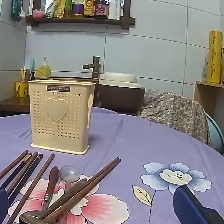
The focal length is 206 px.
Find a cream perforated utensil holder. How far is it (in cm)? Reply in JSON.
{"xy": [60, 119], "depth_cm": 43.6}
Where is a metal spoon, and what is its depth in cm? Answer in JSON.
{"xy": [29, 217], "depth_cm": 22.3}
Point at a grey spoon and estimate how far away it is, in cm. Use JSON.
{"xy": [68, 177], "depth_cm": 32.7}
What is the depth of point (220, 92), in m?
1.254
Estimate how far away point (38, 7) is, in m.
1.284
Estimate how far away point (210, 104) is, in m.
1.343
